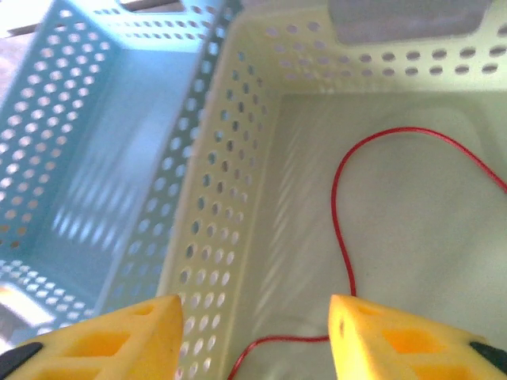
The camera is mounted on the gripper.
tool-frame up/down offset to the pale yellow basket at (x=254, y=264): down: 0.08 m
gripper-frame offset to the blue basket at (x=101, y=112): left: 0.17 m; up: 0.00 m; forward: 0.29 m
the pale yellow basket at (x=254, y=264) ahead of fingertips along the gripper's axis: 0.12 m
